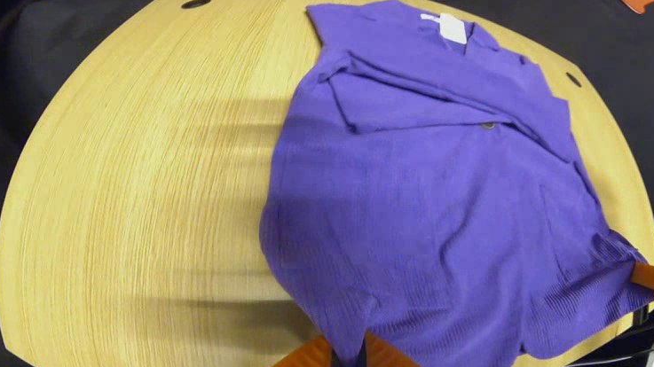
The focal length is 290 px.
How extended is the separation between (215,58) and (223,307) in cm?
32.1

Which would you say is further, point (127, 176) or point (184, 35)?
point (184, 35)

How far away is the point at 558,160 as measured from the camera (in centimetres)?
29.6

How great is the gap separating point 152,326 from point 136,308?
22 mm

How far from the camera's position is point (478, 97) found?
0.29m

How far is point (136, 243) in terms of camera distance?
0.645 ft

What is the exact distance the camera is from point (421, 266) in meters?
0.20

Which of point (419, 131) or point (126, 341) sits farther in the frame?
point (419, 131)

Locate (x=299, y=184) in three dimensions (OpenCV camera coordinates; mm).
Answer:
(-22, 1, 230)

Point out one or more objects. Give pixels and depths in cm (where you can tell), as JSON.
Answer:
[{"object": "booth wall", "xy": [71, 24]}, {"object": "small white label", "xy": [453, 28], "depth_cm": 44.4}, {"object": "table", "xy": [133, 192], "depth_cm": 21.8}, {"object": "purple garment", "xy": [435, 192], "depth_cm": 24.2}]

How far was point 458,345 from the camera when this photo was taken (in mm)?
165

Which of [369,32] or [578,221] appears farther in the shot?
[369,32]

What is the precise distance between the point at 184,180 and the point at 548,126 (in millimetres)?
450

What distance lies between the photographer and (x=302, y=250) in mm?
197

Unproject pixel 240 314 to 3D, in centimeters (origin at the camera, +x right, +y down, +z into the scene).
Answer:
(-6.6, 10.6, 18.1)

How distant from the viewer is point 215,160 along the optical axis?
0.789 feet

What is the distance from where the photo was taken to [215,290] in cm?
18.7

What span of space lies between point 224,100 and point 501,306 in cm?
34.9
